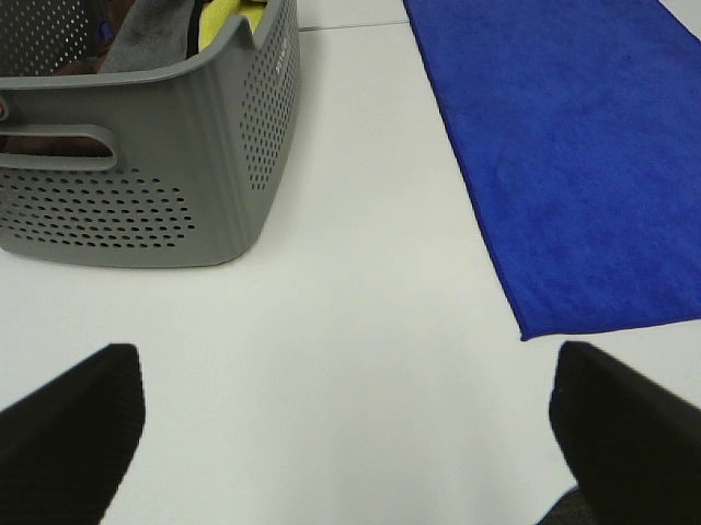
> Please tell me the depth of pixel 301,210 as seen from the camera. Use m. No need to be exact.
Approx. 0.50 m
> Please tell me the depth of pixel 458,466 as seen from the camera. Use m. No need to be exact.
Approx. 0.35 m
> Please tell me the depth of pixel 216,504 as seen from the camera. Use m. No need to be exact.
Approx. 0.34 m
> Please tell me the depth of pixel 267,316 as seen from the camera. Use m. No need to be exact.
Approx. 0.42 m
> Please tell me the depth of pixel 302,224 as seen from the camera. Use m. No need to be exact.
Approx. 0.49 m
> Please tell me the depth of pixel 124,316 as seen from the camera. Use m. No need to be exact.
Approx. 0.43 m
